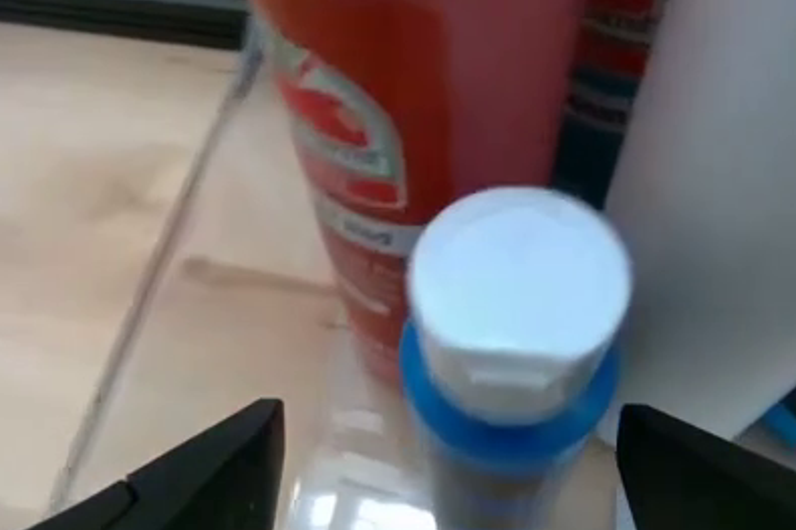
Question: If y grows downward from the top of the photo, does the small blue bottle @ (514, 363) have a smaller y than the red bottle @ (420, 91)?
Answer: no

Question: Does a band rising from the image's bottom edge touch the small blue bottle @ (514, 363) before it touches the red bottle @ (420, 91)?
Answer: yes

